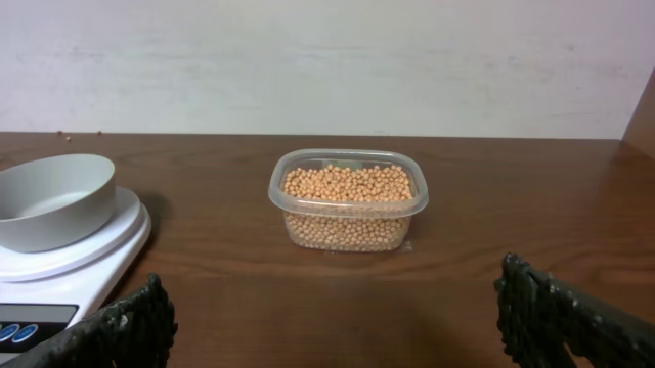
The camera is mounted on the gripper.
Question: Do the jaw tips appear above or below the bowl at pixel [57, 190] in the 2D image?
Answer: In the 2D image, the jaw tips are below the bowl at pixel [57, 190].

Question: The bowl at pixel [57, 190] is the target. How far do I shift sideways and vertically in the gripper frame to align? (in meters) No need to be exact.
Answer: In the end effector's frame, pointing the fingers straight at the bowl at pixel [57, 190] calls for a shift of 0.29m to the left and 0.09m down.

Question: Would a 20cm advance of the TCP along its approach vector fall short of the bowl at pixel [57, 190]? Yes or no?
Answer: Yes.

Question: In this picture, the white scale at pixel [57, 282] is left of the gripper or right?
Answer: To line up with the white scale at pixel [57, 282], the gripper must shift left.

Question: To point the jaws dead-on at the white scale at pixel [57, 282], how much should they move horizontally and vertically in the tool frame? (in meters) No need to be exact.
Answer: The alignment correction needed for the white scale at pixel [57, 282] in gripper coordinates is 0.23m to the left and 0.13m down.

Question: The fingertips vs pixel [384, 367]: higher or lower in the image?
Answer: In the image, the fingertips appear higher than pixel [384, 367].

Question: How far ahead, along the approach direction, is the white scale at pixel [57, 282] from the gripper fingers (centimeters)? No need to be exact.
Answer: Only counting the approach direction, the white scale at pixel [57, 282] is forward of the fingertip plane by 15cm.

